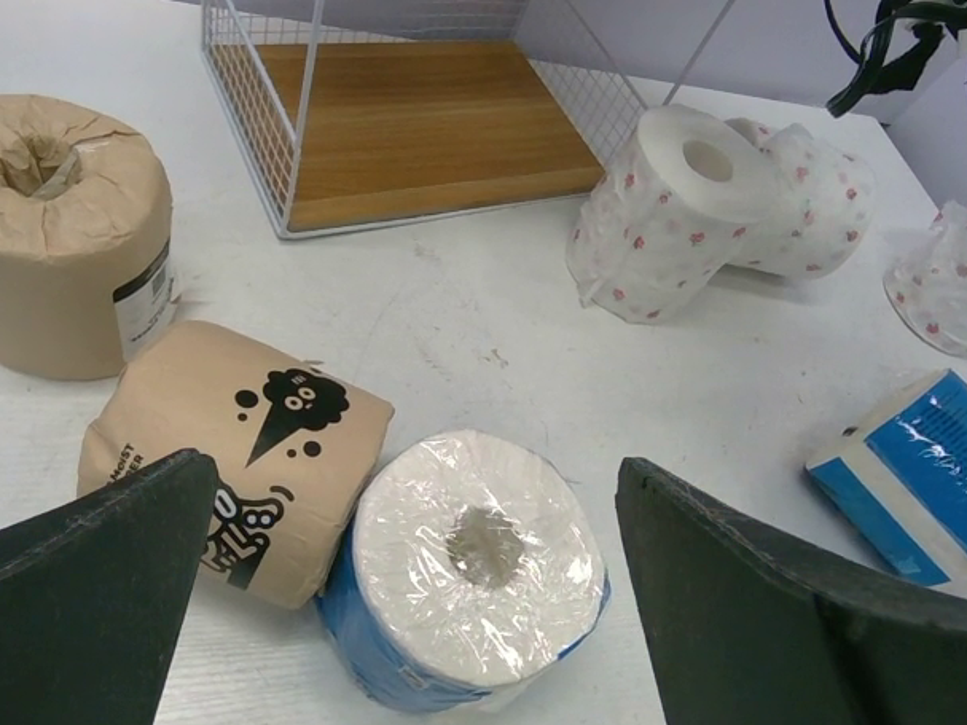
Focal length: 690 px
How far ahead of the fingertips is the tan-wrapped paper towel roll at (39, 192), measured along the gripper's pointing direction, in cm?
19.1
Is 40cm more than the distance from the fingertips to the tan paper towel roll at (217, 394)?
yes
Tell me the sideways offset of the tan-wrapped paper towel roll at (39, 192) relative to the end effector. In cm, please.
left by 18.3
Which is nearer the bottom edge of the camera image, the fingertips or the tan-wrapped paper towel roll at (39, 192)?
the fingertips
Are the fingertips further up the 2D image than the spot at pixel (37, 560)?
yes
